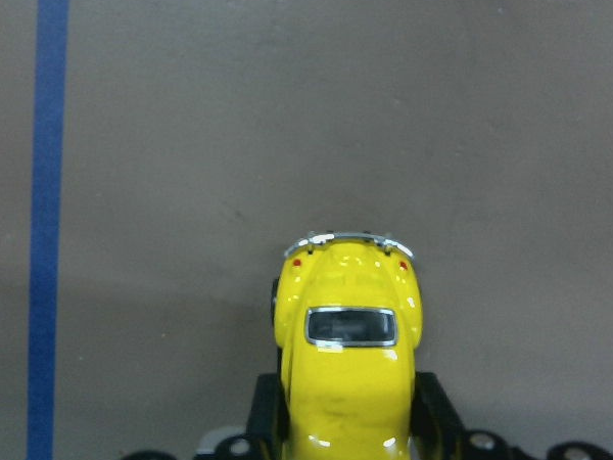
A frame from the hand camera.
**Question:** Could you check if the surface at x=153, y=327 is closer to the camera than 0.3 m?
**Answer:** yes

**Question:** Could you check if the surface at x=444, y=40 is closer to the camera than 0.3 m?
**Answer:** yes

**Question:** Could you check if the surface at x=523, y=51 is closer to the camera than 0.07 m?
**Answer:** no

